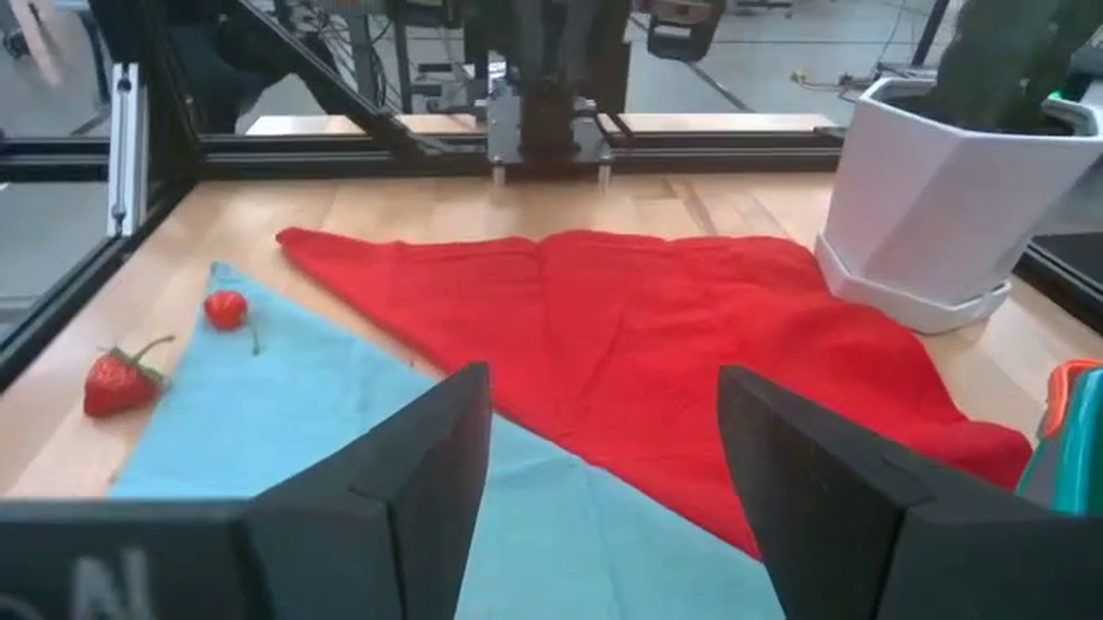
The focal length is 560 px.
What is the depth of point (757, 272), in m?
0.435
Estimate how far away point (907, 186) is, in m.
0.346
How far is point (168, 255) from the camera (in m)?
0.439
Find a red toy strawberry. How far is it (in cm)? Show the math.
Location: (124, 384)
Edges: (123, 351), (136, 406)
Size in the image = sqrt((136 - 123)**2 + (406 - 351)**2) = 57 px
True size ~ 3.2 cm
Distance from the camera = focal length * true size / size in the image = 560 * 3.2 / 57 = 31.4 cm
